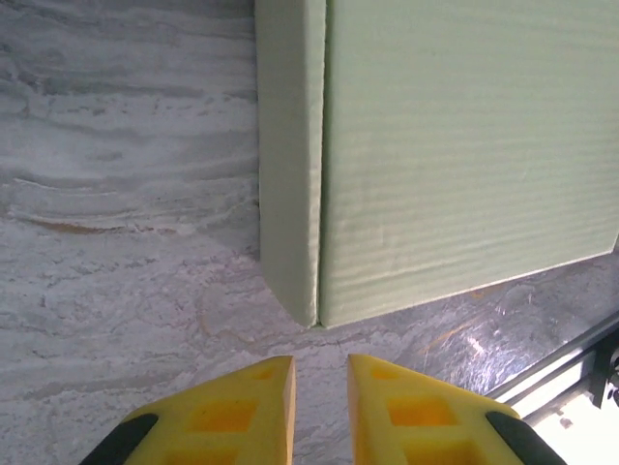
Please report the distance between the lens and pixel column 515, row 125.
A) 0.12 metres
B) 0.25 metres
A
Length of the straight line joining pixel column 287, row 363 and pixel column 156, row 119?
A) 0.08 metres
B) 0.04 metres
A
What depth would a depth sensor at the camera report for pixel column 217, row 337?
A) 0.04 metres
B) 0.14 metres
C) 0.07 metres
B
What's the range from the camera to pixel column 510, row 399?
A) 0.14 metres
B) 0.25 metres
B
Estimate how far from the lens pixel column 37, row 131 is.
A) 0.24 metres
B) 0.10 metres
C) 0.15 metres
B
